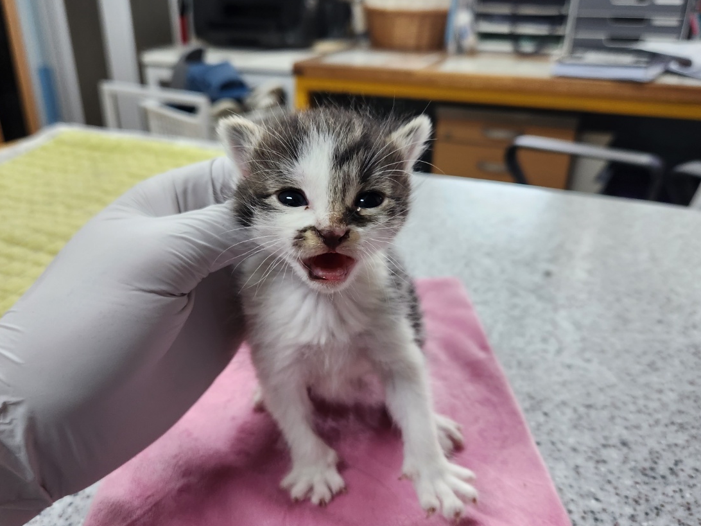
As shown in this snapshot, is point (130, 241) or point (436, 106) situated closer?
point (130, 241)

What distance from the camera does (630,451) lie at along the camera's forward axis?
71cm

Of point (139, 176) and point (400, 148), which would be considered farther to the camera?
point (139, 176)

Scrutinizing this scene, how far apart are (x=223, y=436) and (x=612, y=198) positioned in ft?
4.17

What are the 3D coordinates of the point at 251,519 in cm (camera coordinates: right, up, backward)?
(-11, -28, -60)

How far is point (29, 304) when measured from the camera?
21.3 inches

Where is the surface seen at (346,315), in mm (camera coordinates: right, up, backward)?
(-4, -58, -617)

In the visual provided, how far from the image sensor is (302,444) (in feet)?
2.13

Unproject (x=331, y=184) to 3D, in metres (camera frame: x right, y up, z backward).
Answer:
(-0.02, 0.08, -0.56)

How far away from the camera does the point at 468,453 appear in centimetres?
71

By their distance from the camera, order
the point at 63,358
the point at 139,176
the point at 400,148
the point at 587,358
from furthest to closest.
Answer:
the point at 139,176 > the point at 587,358 > the point at 400,148 > the point at 63,358

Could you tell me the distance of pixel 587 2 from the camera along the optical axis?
223 centimetres

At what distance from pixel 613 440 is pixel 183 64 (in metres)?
1.89

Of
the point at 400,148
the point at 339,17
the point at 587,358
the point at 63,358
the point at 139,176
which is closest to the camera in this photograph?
the point at 63,358

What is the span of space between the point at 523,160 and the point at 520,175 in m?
0.50

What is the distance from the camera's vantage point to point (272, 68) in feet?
7.35

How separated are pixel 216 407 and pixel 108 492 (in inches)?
7.1

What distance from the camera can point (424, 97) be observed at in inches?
83.2

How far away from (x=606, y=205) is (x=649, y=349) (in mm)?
602

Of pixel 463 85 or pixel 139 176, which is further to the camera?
pixel 463 85

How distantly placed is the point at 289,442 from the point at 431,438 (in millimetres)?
168

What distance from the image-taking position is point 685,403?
80 centimetres

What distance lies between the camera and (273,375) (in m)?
0.64
